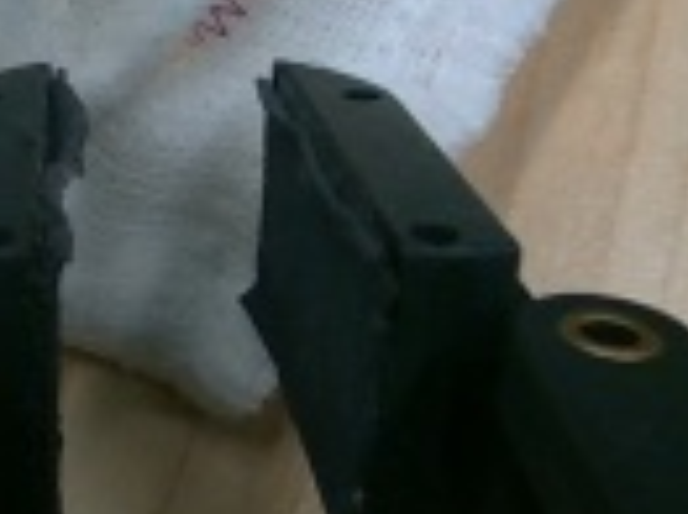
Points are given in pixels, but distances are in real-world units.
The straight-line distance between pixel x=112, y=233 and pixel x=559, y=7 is 2 inches.
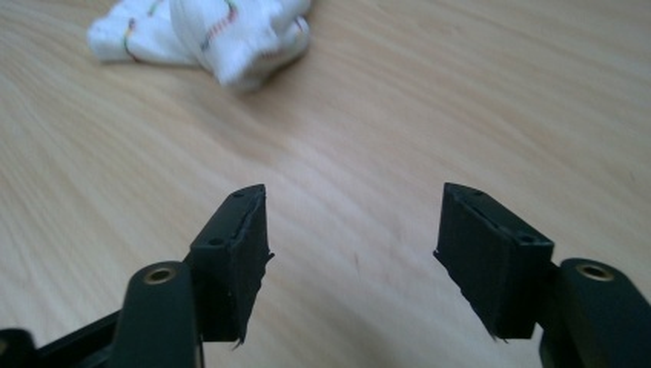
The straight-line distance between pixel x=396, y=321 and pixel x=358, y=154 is 4 inches.
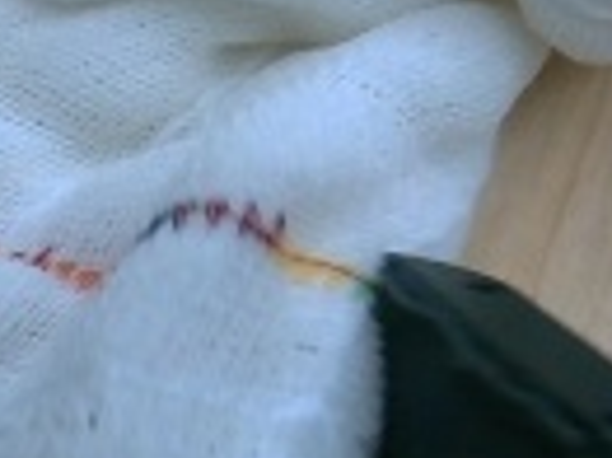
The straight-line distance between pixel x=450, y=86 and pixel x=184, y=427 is 2 inches.
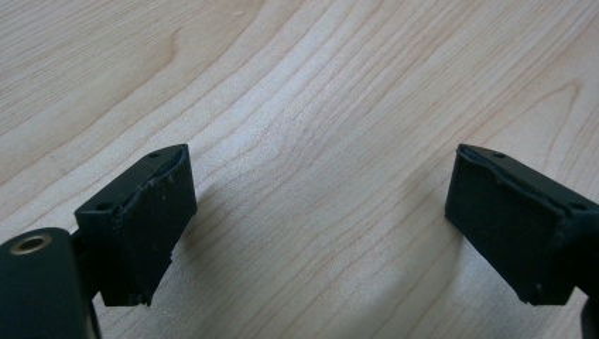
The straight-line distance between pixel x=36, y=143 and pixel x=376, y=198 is 5 inches.
